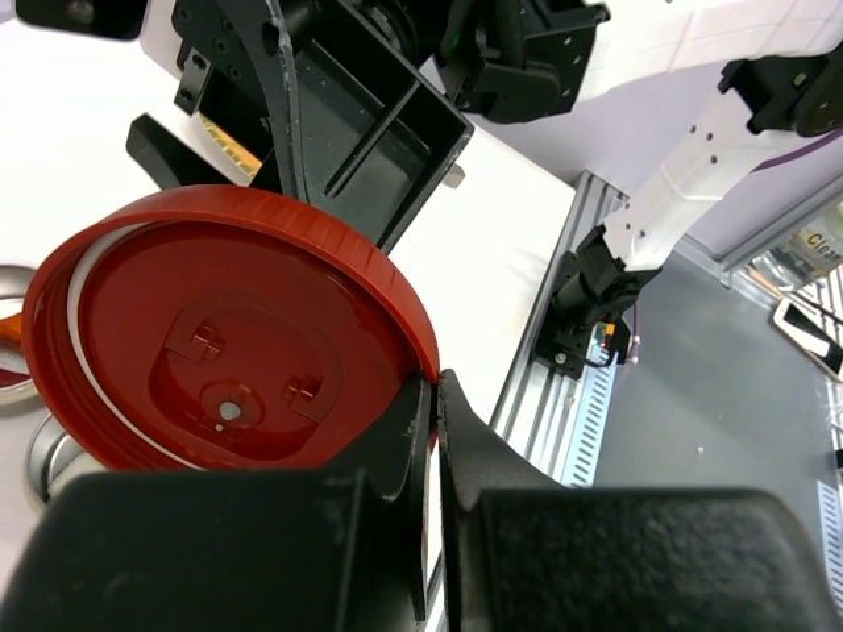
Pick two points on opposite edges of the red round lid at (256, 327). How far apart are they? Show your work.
Real size ~ 11.1 cm
Edges: (24, 327), (431, 327)
Size in pixels = 431 - 24 = 407 px
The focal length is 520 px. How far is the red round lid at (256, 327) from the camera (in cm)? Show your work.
Distance = focal length * real size / size in pixels = 520 * 11.1 / 407 = 14.2 cm
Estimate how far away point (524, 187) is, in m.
0.794
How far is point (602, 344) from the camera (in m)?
0.680
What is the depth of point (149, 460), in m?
0.173
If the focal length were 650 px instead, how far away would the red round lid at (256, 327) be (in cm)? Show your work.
Distance = focal length * real size / size in pixels = 650 * 11.1 / 407 = 17.7 cm
